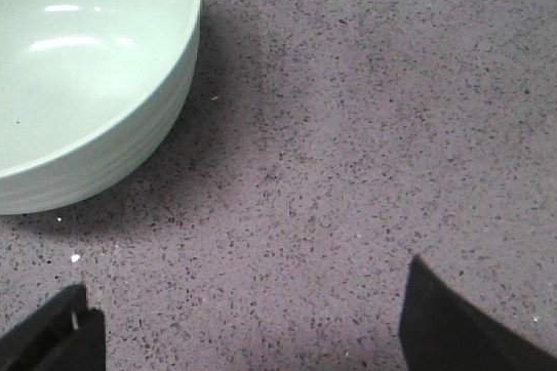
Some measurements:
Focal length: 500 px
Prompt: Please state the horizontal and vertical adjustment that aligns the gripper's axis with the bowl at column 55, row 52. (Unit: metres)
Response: Left: 0.126 m, then up: 0.032 m

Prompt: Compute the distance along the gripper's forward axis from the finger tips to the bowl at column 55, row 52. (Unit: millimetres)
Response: About 244 mm

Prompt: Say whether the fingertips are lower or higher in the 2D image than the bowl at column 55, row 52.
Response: Lower

